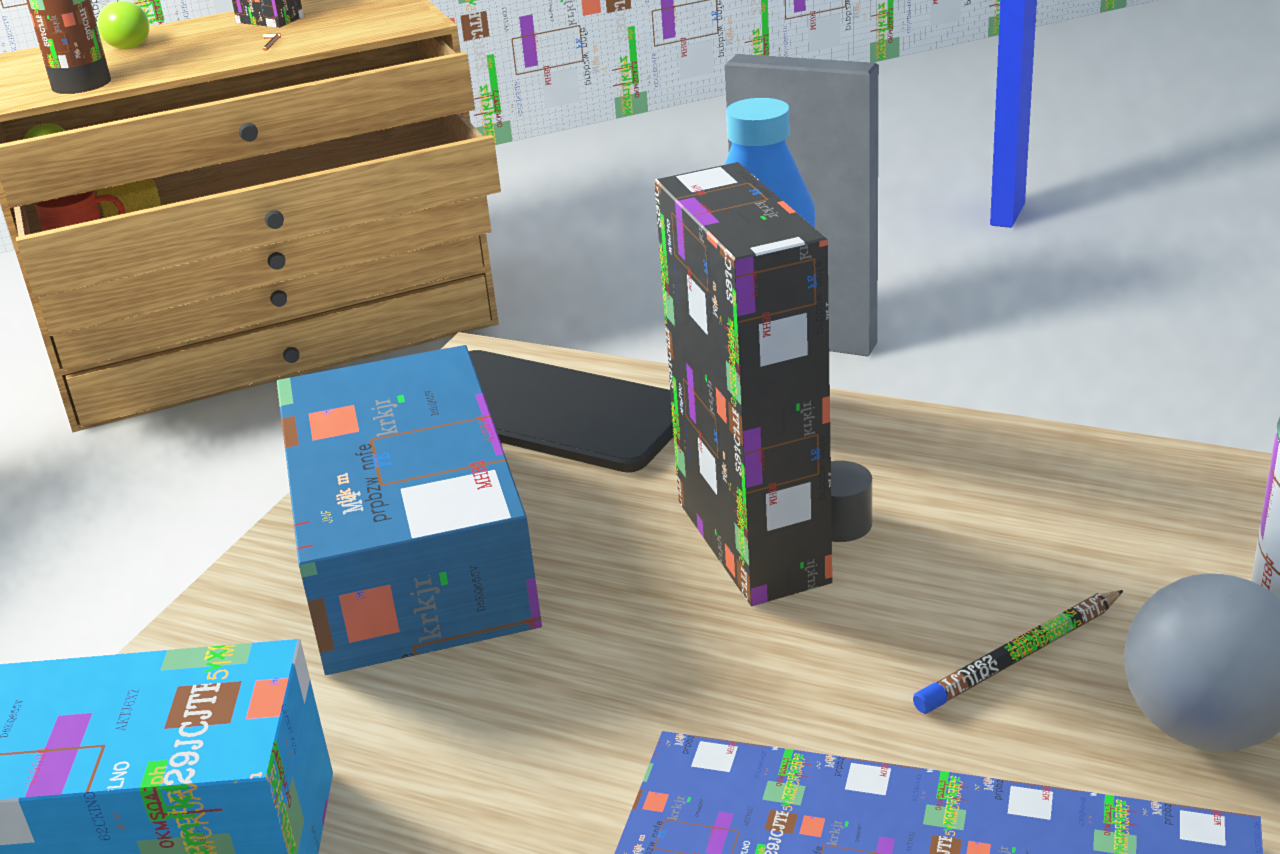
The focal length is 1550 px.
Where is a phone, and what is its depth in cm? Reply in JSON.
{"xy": [574, 412], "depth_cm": 83.1}
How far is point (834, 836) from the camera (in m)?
0.558
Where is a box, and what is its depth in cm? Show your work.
Position in the image: (749, 377)
Edge pixels: (737, 162), (770, 600)
Size in pixels = √((770 - 737)² + (600 - 162)²) = 439 px
Physical size ≈ 19.3 cm
Depth = focal length × physical size / size in pixels = 1550 × 19.3 / 439 = 68.1 cm
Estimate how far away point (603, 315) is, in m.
2.739
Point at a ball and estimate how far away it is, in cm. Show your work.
Position in the image: (1208, 661)
Edge pixels: (1201, 574), (1201, 748)
Size in pixels = 748 - 574 = 174 px
Physical size ≈ 6.4 cm
Depth = focal length × physical size / size in pixels = 1550 × 6.4 / 174 = 57.0 cm
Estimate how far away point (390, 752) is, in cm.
63.0
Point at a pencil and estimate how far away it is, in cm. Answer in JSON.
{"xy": [1012, 652], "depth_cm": 64.1}
